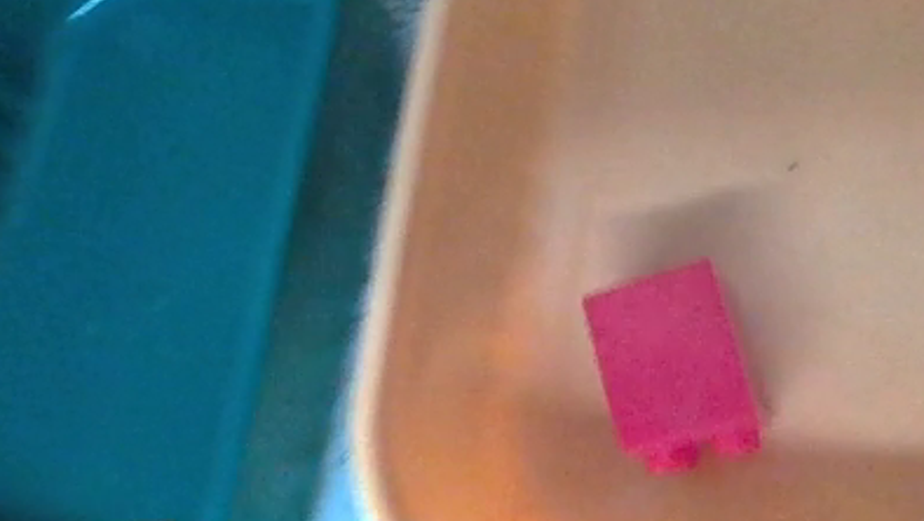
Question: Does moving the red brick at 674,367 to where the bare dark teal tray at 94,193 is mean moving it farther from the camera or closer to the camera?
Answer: farther

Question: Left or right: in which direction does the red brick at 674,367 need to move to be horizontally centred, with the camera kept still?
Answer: left

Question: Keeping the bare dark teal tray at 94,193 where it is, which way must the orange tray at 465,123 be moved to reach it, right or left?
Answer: left

